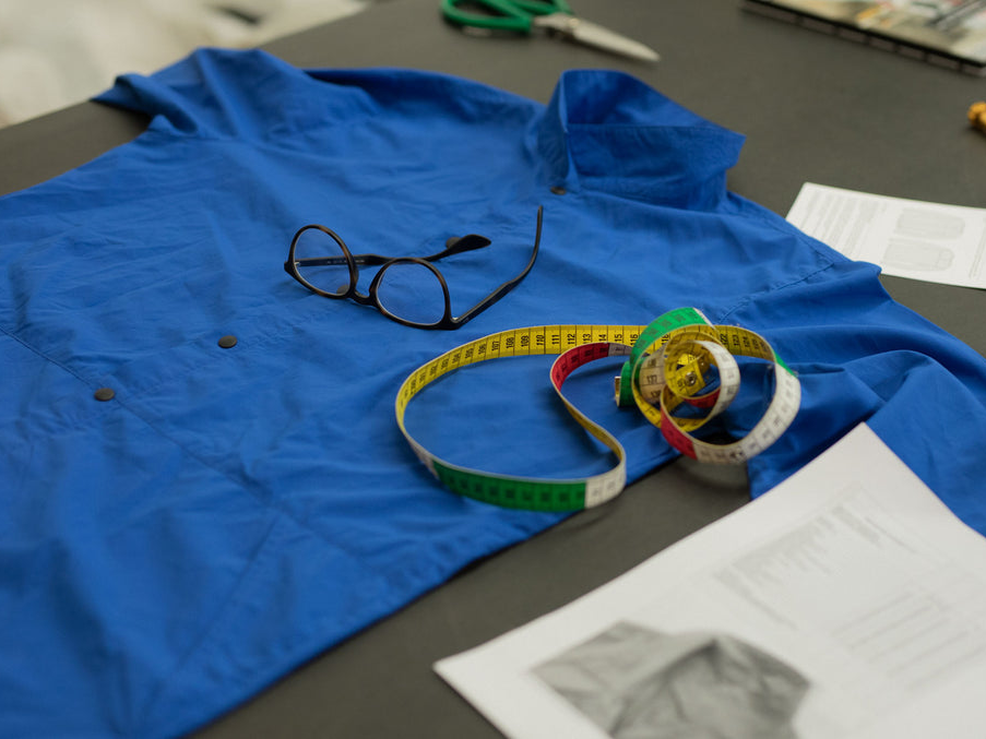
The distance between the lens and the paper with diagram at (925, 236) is 996 mm.
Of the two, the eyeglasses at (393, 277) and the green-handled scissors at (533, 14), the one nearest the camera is the eyeglasses.
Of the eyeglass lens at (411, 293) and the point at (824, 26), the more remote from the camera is the point at (824, 26).
